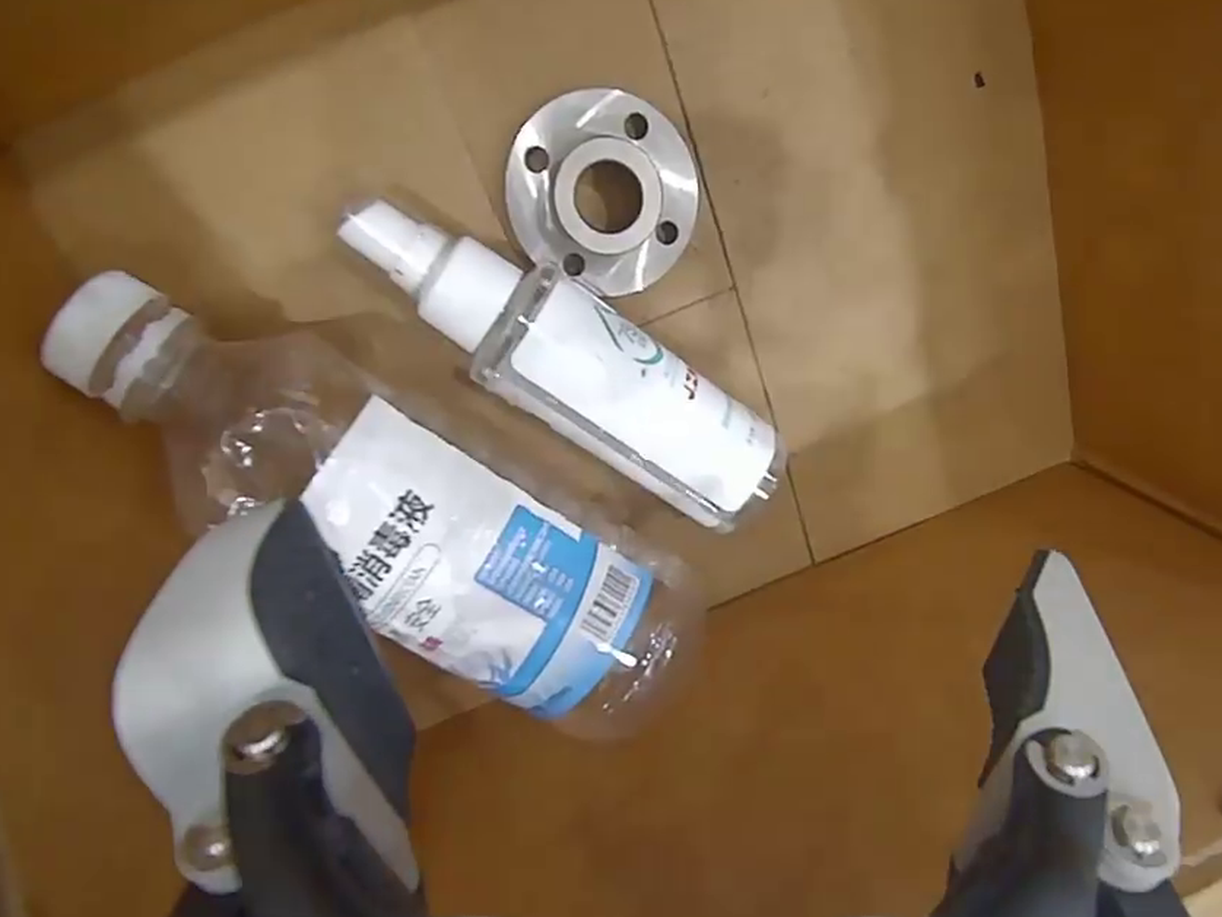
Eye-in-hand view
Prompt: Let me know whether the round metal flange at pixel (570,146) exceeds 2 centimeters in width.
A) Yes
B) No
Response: A

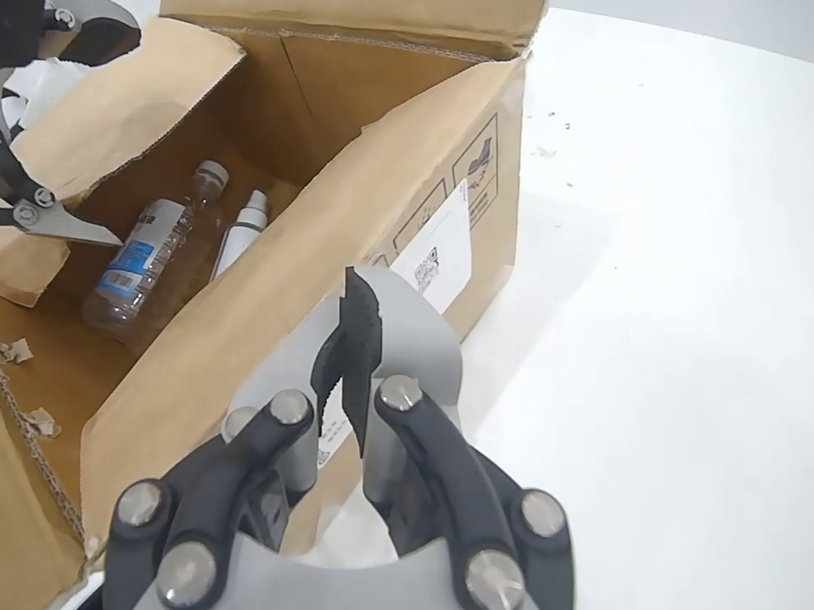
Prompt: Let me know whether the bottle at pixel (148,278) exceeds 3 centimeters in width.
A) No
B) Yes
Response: B

